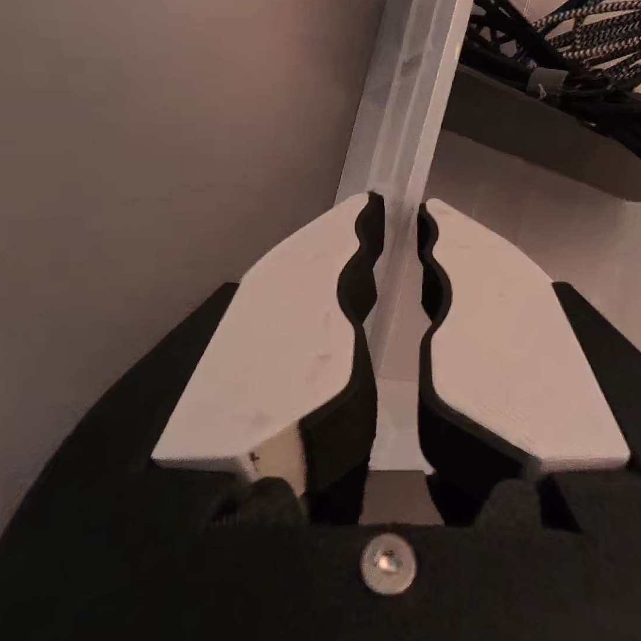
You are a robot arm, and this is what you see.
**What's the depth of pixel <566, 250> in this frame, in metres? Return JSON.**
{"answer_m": 0.251}

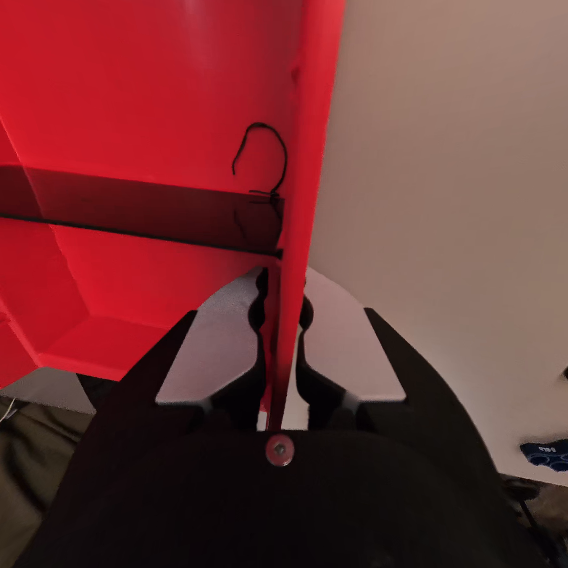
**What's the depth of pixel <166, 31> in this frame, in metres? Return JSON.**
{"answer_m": 0.110}

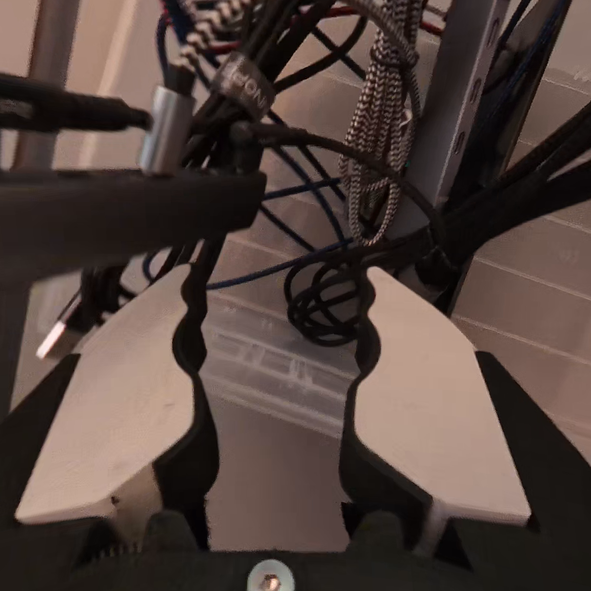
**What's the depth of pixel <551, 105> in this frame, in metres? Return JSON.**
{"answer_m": 0.232}

